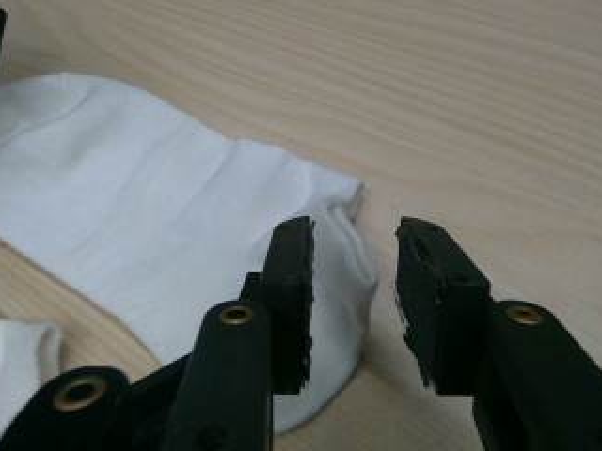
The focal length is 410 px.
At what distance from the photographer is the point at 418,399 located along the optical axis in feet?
0.378

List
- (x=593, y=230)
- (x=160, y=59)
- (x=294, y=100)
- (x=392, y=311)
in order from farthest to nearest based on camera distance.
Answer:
1. (x=160, y=59)
2. (x=294, y=100)
3. (x=593, y=230)
4. (x=392, y=311)

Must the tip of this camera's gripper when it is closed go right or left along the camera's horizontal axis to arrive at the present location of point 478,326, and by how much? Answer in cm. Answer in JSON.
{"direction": "right", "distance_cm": 1.7}

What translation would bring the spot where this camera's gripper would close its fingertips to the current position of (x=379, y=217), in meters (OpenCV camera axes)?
(0.014, -0.009, 0.035)

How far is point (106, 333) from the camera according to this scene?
13.3cm

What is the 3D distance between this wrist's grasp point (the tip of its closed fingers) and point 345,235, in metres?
0.015

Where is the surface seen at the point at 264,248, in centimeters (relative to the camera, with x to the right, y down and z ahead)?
(-1.1, 0.7, 12.7)

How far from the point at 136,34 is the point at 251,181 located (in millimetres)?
128

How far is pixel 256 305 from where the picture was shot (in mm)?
72

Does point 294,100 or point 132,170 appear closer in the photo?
point 132,170

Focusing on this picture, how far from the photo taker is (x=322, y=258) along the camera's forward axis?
12.2cm

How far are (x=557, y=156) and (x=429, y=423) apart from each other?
11.4cm

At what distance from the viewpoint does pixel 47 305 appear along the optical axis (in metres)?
0.140

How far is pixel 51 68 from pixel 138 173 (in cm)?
9.5

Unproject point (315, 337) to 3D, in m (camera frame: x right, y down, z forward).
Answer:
(0.004, 0.029, 0.105)

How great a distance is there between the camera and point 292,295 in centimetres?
7.2

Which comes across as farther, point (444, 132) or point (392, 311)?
point (444, 132)

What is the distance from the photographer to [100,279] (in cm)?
13.8

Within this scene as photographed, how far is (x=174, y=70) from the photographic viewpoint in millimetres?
200

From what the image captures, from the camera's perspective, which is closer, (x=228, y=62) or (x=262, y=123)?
(x=262, y=123)

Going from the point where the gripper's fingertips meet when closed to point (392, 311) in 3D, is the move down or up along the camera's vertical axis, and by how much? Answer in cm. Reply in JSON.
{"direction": "down", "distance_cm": 1.8}

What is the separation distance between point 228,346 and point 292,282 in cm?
1.6

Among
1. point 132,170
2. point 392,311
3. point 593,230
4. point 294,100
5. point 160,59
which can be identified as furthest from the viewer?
point 160,59

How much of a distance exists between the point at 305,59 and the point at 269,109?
0.123 feet

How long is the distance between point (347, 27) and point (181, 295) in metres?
0.162

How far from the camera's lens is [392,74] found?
0.188m

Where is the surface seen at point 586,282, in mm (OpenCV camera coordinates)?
(93, 19, 129)
